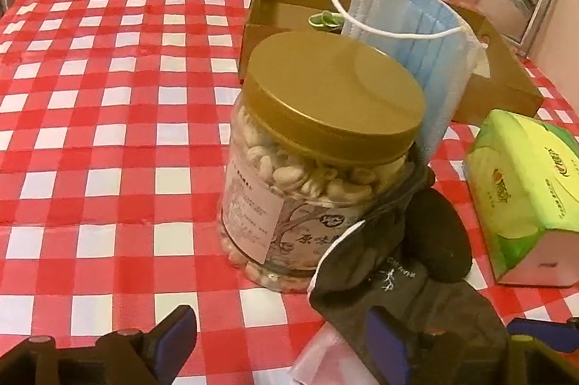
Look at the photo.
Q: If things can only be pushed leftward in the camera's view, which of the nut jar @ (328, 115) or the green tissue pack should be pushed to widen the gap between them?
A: The nut jar.
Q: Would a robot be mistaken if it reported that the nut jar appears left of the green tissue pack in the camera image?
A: No.
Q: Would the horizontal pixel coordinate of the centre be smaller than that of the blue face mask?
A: Yes.
